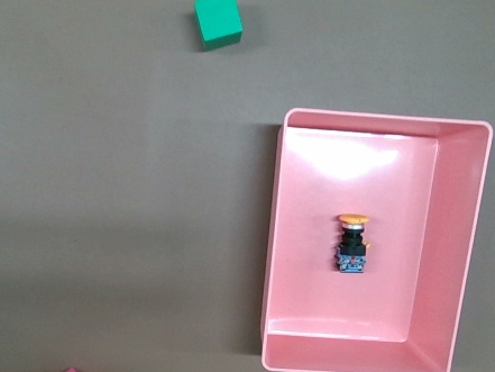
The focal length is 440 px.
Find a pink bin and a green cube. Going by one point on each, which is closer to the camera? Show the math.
Pink bin: pixel (385, 320), depth ≈ 64.3 cm
Green cube: pixel (218, 11), depth ≈ 51.8 cm
Compare the depths: 51.8 < 64.3
Answer: green cube
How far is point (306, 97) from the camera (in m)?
0.583
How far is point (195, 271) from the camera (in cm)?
63.1
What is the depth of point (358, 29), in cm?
56.5
